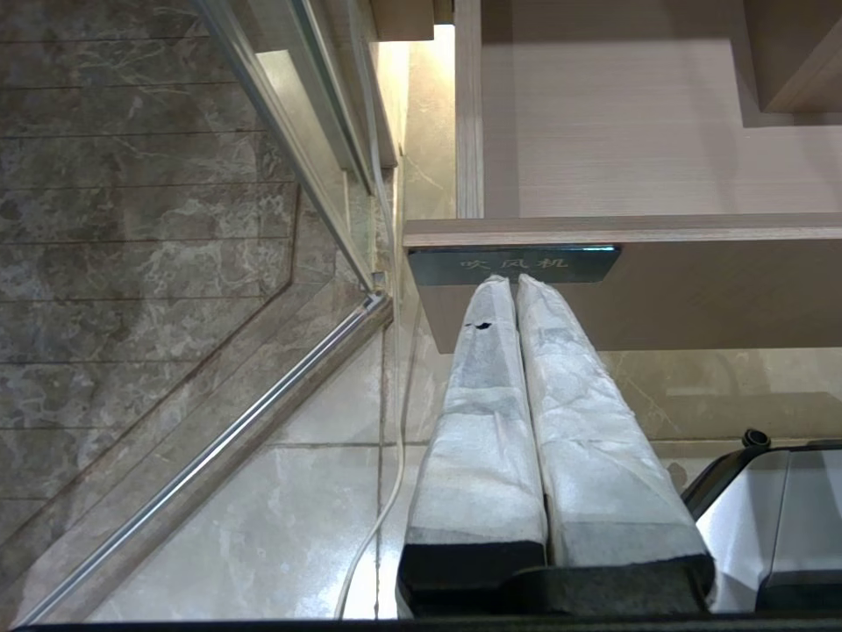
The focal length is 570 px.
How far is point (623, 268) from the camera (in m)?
0.282
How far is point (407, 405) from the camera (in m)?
0.648
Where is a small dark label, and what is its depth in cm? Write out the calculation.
Pixel: (515, 262)
Edges: (411, 267), (614, 263)
Apparent size = sqrt((614 - 411)**2 + (267 - 263)**2) = 203 px
Physical size ~ 9.7 cm
Distance = focal length * physical size / apparent size = 570 * 9.7 / 203 = 27.2 cm
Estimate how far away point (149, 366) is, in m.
0.638
